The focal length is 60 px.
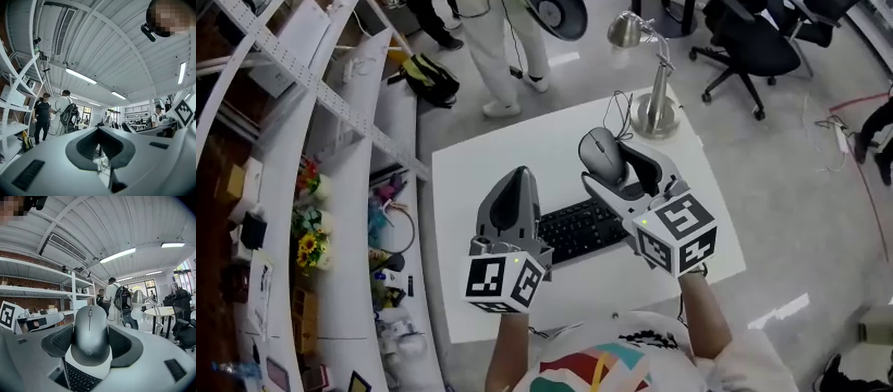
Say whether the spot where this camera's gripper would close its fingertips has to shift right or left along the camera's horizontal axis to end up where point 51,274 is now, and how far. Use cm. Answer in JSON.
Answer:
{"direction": "left", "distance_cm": 93.3}

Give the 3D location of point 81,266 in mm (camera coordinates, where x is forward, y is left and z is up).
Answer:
(1913, 597, 1009)

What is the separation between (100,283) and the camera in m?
3.847

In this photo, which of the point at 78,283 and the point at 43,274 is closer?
the point at 43,274

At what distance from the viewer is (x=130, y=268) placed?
2.942 meters

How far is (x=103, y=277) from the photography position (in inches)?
150.72

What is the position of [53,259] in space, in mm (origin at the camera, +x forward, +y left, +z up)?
(1273, 1286, 1038)

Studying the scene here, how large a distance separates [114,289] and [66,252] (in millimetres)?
1608

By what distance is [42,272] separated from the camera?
80.4cm

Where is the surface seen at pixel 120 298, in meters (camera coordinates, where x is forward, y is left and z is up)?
(0.978, -0.396, -0.081)

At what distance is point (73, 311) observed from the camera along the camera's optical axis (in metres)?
1.136

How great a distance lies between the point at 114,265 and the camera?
2.623 metres

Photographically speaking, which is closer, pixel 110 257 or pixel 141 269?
pixel 110 257

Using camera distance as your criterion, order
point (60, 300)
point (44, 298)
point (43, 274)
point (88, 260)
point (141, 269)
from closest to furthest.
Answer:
point (43, 274)
point (44, 298)
point (60, 300)
point (88, 260)
point (141, 269)

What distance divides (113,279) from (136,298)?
115.0 cm

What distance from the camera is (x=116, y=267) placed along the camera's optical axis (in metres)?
2.829

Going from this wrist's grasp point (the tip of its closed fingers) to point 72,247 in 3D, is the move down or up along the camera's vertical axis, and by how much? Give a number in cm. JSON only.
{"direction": "up", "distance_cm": 129.1}

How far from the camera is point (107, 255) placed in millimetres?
1959

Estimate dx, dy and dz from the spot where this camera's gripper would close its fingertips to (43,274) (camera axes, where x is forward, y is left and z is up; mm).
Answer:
(773, 1111, 472)

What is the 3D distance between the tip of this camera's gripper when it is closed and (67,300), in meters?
1.857

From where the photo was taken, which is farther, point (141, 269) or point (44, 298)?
point (141, 269)

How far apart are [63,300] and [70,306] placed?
29.9 centimetres

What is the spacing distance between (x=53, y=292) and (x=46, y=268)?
44.8 centimetres

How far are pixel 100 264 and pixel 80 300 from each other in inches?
74.37

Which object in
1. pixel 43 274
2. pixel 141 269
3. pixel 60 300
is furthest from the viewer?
pixel 141 269

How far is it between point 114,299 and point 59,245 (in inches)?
68.09

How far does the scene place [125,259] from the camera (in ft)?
7.238
